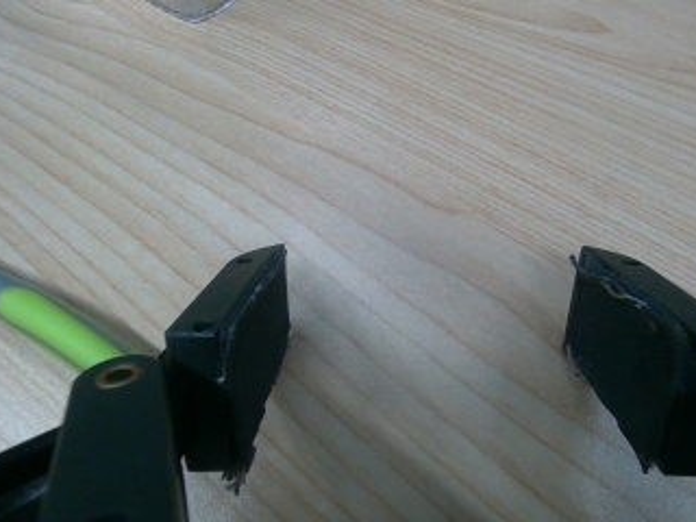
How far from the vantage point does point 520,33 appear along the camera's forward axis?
0.154m

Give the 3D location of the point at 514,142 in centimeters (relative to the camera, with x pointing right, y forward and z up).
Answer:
(4.7, 13.1, 3.4)

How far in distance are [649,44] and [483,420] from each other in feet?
0.451

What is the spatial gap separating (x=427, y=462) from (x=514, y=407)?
0.021 meters

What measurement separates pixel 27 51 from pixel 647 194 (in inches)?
7.80

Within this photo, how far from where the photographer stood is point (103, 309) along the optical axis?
0.374 feet

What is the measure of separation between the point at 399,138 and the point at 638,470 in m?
0.099

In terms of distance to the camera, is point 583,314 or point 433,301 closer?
point 583,314

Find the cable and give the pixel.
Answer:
(29, 316)

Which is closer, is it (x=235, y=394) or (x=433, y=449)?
(x=235, y=394)

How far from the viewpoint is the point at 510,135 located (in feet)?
0.435

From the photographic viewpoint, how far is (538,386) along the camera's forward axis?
98 millimetres

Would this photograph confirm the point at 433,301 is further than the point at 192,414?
Yes

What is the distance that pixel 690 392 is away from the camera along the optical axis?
5.9cm

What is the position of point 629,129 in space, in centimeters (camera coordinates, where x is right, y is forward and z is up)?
(8.2, 13.1, 3.8)

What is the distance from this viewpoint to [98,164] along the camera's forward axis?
0.450 ft

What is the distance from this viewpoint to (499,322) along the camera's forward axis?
0.105m

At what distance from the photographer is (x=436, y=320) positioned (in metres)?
0.107
